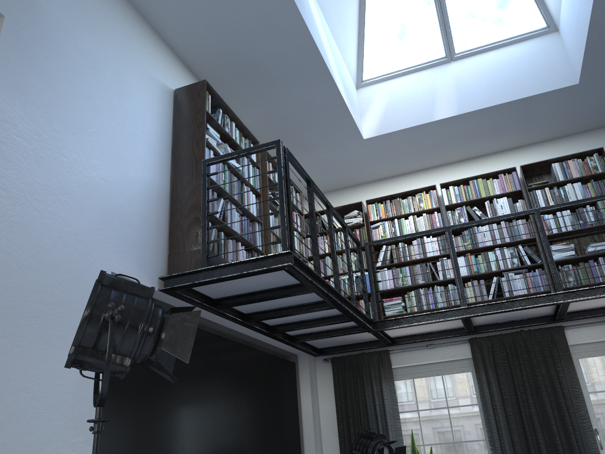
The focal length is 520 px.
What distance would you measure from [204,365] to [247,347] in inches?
32.0

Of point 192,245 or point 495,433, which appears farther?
point 495,433

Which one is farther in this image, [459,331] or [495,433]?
[459,331]

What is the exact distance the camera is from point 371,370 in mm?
5797

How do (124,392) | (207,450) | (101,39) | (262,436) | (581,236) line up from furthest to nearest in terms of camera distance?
1. (581,236)
2. (262,436)
3. (207,450)
4. (101,39)
5. (124,392)

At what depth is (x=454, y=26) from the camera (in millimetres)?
5663

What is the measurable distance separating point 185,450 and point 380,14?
4.57 meters

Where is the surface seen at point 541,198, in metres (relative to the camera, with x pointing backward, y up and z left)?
(-5.71, 0.08, -2.61)

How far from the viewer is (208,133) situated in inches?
159

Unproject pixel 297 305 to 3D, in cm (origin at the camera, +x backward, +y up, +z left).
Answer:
(-431, -82, 4)

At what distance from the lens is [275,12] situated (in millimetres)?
4117

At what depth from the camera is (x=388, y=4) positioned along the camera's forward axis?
557 cm

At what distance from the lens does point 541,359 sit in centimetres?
526

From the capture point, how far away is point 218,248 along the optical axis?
3842mm

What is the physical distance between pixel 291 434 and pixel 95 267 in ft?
10.7

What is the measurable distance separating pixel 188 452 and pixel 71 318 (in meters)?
1.48

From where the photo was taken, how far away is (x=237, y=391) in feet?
14.5

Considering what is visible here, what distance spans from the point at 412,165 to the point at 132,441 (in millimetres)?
4564

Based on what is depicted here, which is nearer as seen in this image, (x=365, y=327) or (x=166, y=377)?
(x=166, y=377)

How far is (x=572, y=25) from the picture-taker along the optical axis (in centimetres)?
499

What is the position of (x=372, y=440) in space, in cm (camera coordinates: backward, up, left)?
(-485, -217, -65)

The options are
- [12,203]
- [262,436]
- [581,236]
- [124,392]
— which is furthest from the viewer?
[581,236]

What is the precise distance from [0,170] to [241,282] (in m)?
1.72
